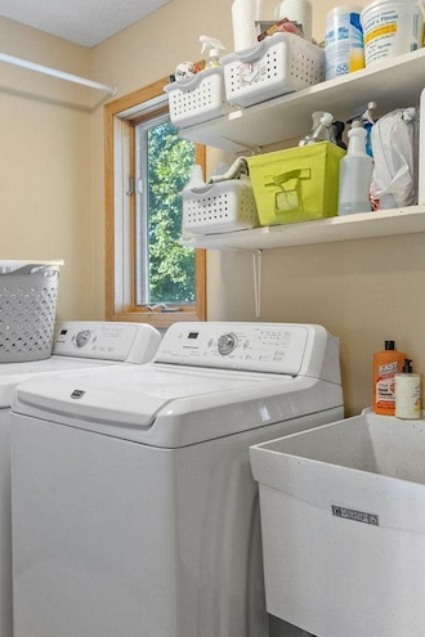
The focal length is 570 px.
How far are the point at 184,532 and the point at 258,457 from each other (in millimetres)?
227

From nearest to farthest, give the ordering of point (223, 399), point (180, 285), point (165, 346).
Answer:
point (223, 399) < point (165, 346) < point (180, 285)

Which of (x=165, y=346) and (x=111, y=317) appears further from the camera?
(x=111, y=317)

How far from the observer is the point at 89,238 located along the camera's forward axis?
111 inches

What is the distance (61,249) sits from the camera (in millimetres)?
2705

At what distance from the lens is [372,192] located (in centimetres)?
148

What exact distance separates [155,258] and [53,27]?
118 centimetres

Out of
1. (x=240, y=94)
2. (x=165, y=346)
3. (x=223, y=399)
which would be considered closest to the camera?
(x=223, y=399)

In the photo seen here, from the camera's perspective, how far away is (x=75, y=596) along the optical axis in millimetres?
1361

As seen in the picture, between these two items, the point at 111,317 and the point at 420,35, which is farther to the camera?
the point at 111,317

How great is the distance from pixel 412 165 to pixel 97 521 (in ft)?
3.74

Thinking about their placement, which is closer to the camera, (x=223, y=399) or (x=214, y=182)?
(x=223, y=399)

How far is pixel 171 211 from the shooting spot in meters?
2.61

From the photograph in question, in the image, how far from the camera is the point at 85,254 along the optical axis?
9.22ft

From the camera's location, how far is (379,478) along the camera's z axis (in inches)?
42.9

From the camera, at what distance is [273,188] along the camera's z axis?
1655 millimetres

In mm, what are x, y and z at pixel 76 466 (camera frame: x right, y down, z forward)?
(-320, 347, 1335)

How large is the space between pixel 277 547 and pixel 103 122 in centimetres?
218

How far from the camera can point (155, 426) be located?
117 centimetres

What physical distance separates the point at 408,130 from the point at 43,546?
1.39m

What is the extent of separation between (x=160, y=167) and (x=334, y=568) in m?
2.01

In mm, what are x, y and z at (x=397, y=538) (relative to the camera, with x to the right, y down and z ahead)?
(339, 405, 1072)

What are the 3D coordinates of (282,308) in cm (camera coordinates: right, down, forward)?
(25, -4, 203)
